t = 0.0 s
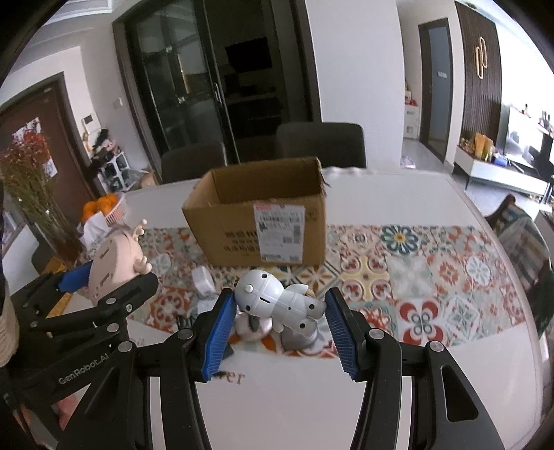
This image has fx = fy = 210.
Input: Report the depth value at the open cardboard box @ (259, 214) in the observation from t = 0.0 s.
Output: around 12.5 in
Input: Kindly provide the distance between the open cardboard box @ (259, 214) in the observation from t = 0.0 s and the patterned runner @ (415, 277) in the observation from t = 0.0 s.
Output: around 11.9 in
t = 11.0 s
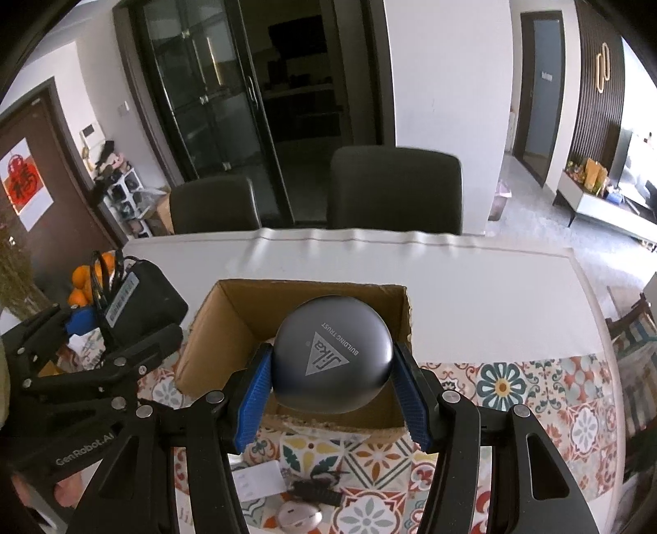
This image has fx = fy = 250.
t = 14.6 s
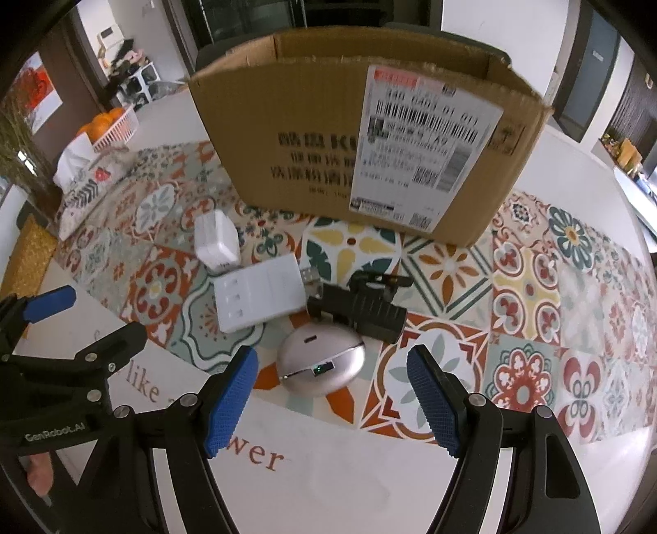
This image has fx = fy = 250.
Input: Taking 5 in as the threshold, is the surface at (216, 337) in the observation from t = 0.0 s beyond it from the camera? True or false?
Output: false
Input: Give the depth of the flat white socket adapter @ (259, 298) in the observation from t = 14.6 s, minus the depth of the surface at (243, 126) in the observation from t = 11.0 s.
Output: -42.5 in
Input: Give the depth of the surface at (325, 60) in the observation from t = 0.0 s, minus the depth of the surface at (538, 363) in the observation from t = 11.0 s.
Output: 26.6 in
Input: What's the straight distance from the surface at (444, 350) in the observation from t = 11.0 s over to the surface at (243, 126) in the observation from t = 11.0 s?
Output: around 62.0 in
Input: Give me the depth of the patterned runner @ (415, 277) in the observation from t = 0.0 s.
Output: around 13.3 in
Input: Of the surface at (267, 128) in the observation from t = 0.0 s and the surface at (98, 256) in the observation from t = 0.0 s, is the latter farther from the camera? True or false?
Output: false
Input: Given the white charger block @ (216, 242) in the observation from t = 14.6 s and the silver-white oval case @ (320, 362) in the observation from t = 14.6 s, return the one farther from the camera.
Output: the white charger block
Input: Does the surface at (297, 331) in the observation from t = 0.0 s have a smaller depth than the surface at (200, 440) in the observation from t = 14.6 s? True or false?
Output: false
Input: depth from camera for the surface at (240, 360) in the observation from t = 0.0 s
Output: around 11.1 in
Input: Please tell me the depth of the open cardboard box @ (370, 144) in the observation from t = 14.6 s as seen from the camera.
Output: around 5.5 in
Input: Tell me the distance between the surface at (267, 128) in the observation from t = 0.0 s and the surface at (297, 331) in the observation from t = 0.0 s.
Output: around 129.9 in
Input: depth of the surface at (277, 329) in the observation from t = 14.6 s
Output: around 7.8 in
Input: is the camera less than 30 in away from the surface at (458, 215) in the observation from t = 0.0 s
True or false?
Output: true
